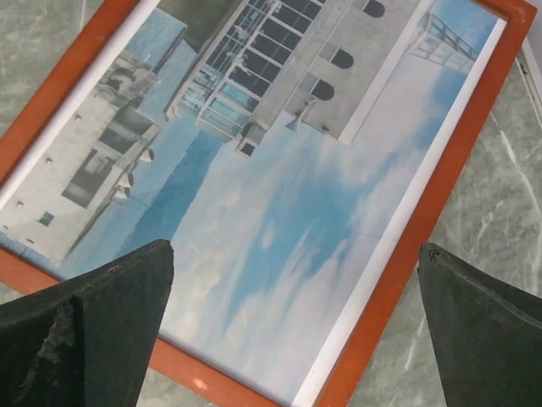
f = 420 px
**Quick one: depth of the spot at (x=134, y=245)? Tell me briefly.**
Approximately 33.8cm.

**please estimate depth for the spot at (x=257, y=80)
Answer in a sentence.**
It's roughly 36.3cm from the lens.

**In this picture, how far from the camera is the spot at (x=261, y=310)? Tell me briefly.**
Roughly 32.9cm.

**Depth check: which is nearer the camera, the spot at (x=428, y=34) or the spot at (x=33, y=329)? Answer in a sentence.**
The spot at (x=33, y=329) is closer.

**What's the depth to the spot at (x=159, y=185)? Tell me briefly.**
34.6cm, roughly.

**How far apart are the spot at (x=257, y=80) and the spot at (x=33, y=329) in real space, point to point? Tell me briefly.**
~31.4cm

